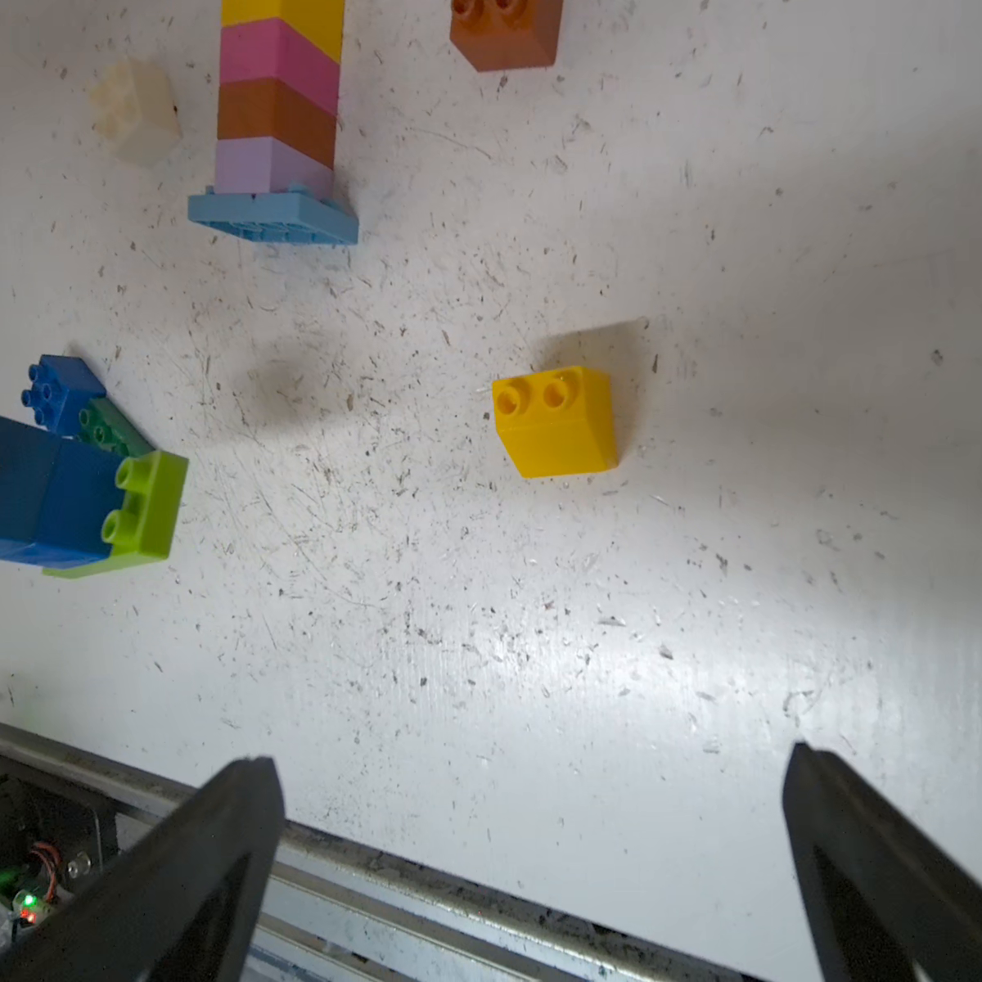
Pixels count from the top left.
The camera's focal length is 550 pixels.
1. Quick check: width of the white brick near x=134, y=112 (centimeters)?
I'd estimate 4.0 centimeters.
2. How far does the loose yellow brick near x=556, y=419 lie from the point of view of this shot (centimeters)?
Close to 17.1 centimeters.
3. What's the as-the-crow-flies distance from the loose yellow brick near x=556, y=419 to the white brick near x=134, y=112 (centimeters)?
Roughly 26.3 centimeters in a straight line.
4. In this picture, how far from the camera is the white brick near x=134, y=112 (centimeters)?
It's roughly 26.5 centimeters from the lens.
